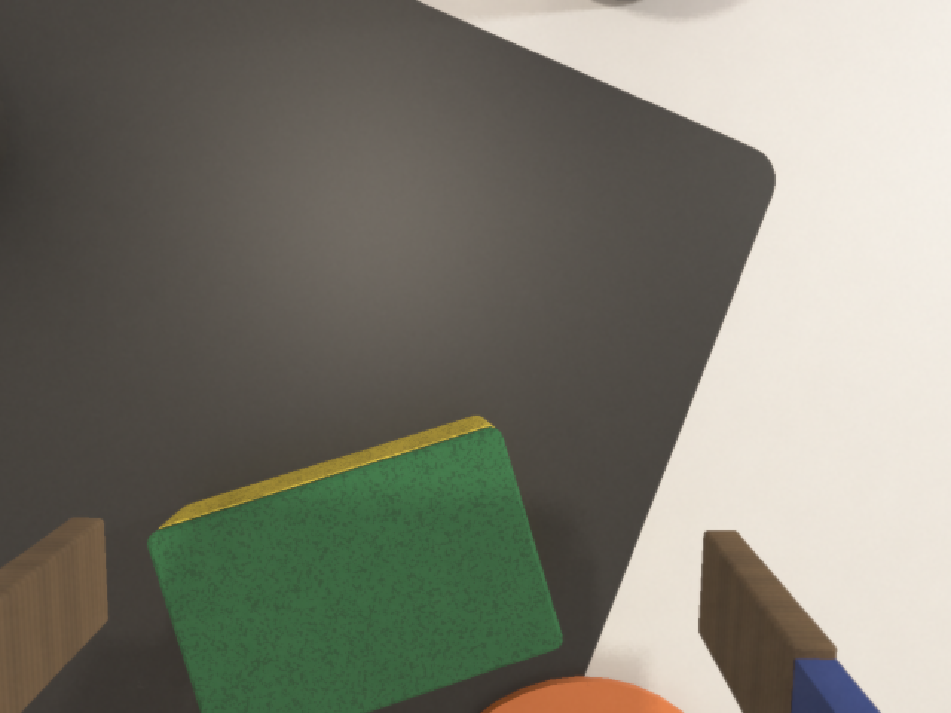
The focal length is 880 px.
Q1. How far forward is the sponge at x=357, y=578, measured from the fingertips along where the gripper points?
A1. approx. 3.7 inches

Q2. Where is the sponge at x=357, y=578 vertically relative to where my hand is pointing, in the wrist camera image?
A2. down by 1.5 inches

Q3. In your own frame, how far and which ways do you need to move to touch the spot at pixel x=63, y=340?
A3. left by 4.3 inches, up by 0.7 inches, forward by 5.1 inches

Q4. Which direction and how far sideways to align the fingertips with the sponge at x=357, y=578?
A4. left by 0.8 inches

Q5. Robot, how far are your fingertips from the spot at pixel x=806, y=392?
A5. approx. 7.5 inches

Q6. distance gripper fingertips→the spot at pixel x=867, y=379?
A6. approx. 8.1 inches

